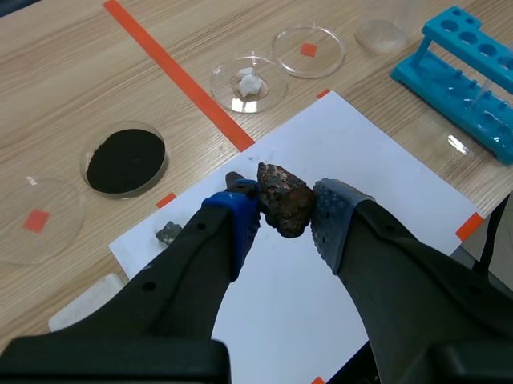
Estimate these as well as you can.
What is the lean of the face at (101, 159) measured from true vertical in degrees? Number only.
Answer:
87
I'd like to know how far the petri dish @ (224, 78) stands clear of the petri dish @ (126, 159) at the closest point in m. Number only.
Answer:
0.08
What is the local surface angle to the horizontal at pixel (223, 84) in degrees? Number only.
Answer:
1
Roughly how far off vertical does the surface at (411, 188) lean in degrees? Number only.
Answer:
90
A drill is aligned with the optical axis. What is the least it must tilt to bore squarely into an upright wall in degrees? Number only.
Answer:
63
